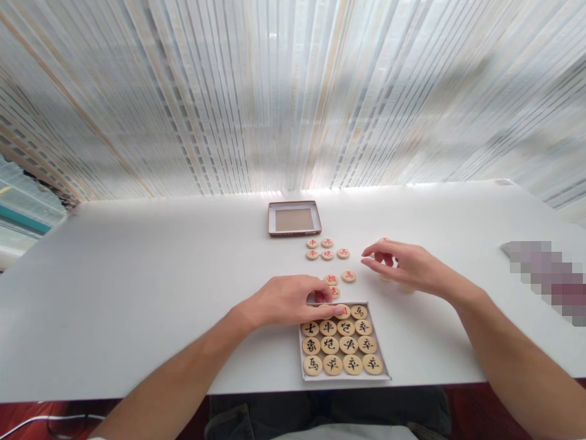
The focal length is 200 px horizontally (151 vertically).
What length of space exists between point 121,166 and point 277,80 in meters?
0.43

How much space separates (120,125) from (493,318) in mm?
702

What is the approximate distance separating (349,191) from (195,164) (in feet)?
1.35

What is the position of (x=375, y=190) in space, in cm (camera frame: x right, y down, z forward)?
(24.1, -11.3, 57.2)

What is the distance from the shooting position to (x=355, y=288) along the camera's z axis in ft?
1.16

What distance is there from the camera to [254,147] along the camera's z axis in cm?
41.8

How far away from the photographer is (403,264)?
0.29m

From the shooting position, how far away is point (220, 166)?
0.47 m

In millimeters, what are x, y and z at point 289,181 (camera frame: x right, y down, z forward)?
(-10, -137, 534)

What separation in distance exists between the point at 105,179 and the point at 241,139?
1.346ft

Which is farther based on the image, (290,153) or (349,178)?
(349,178)

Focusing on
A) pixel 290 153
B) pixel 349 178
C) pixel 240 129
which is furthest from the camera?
pixel 349 178

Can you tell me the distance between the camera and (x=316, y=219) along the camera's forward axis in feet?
1.52

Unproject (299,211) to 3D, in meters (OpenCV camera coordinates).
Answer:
(0.016, -0.029, 0.498)

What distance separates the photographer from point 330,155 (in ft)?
1.50

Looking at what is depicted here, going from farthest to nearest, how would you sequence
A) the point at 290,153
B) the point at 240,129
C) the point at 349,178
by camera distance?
the point at 349,178 → the point at 290,153 → the point at 240,129

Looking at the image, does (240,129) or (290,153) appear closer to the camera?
(240,129)

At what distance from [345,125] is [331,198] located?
25.0 cm

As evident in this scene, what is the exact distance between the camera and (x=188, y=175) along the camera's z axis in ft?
1.64

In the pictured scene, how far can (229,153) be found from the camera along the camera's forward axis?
1.405ft

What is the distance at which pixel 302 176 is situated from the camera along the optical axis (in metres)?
0.51

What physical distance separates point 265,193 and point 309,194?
5.03 inches
